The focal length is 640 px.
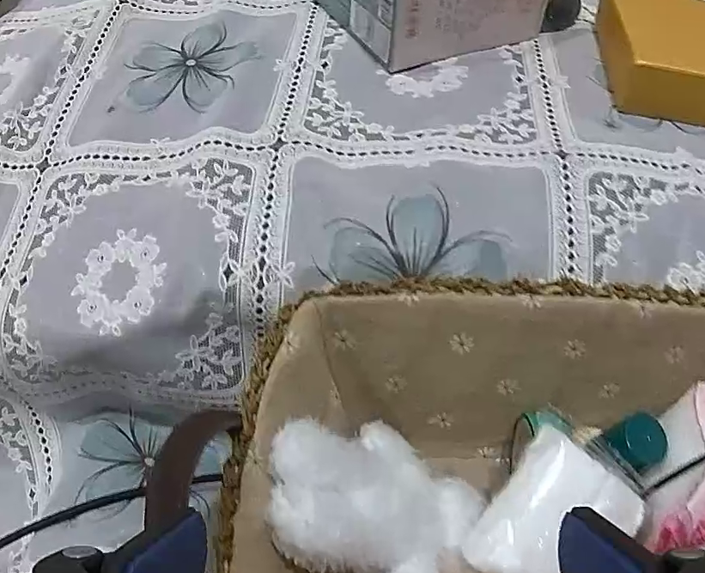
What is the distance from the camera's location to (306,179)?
0.877ft

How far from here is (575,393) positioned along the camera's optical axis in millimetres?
258

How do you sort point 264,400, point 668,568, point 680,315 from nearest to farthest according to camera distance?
1. point 668,568
2. point 264,400
3. point 680,315

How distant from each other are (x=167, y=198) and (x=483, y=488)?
0.19m

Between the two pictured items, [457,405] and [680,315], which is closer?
[680,315]

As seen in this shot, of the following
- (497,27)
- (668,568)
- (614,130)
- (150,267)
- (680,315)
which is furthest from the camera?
(497,27)

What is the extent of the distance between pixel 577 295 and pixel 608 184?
2.22 inches

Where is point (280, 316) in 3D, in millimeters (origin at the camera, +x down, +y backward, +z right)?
(11, -235, -27)

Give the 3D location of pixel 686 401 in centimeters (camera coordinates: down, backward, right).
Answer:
(4.4, -23.2, 13.5)

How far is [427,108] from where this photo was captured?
29.4 cm

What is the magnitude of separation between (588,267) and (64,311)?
0.22 meters

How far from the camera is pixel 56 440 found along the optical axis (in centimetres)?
29.0

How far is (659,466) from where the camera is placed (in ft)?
0.76

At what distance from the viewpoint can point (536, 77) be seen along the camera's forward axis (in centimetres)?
31.2

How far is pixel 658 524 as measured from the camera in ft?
0.70

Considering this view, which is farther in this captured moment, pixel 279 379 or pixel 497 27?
pixel 497 27

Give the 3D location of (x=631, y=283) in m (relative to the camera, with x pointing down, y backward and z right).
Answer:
(-0.003, -0.242, 0.112)

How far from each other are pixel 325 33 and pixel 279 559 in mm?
269

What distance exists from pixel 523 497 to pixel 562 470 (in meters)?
0.02

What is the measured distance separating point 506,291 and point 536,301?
0.01 m

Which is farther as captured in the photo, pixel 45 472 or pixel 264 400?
pixel 45 472

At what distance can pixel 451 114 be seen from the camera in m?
0.29

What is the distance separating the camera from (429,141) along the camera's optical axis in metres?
0.28
